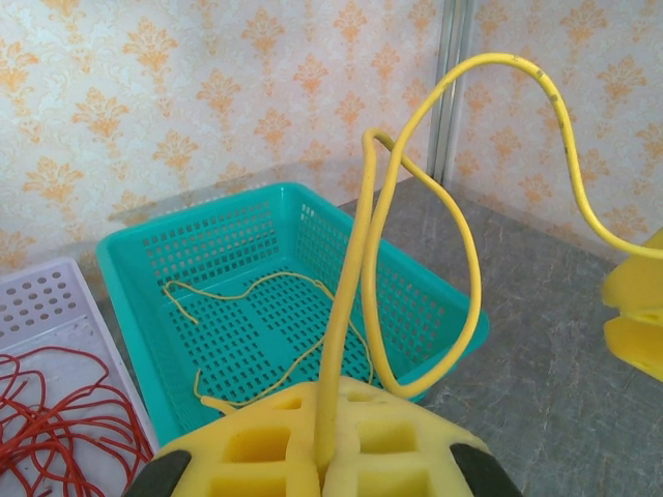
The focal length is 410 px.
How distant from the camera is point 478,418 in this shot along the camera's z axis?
37.5 centimetres

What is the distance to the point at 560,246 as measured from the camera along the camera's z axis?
23.54 inches

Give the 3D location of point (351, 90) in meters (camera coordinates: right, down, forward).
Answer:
(0.040, -0.251, 0.641)

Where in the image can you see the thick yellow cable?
(351, 259)

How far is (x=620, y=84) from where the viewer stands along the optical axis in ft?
1.749

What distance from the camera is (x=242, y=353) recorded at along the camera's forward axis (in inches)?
17.39

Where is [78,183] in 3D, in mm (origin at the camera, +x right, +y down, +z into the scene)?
(-292, -77, 475)

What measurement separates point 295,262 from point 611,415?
0.390 m

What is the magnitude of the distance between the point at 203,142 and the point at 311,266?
8.63 inches

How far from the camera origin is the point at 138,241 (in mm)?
474

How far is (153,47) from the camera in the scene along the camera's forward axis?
459mm

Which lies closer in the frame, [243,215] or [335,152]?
[243,215]

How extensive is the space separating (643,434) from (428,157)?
57.8cm

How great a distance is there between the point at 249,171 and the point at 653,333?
1.704 feet

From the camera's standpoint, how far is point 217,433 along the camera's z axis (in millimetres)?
68

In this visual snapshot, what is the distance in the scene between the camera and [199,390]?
403mm

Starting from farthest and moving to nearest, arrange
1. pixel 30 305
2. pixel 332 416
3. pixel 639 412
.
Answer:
pixel 30 305 → pixel 639 412 → pixel 332 416

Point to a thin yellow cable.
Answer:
[259, 280]

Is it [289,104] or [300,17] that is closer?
[300,17]
